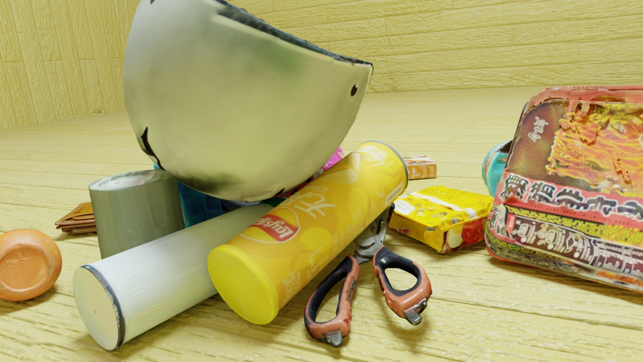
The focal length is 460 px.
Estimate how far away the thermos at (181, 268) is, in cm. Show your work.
Edges: (73, 276), (280, 200)
Actual span parallel to the image plane ≈ 20.3 cm
Span in pixels = sqrt((280 - 73)^2 + (276 - 200)^2) = 221 px
Distance from the camera = focal length * actual span / span in pixels = 460 * 20.3 / 221 = 42.3 cm
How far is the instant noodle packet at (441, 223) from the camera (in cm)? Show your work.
Edges: (390, 220), (486, 220)
Actual span parallel to the image plane ≈ 10.8 cm
Span in pixels = 486 - 390 = 96 px
Distance from the camera = focal length * actual span / span in pixels = 460 * 10.8 / 96 = 51.8 cm
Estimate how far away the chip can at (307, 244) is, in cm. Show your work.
Edges: (225, 302), (387, 143)
Actual span parallel to the image plane ≈ 20.6 cm
Span in pixels = sqrt((387 - 225)^2 + (302 - 143)^2) = 227 px
Distance from the camera = focal length * actual span / span in pixels = 460 * 20.6 / 227 = 41.7 cm
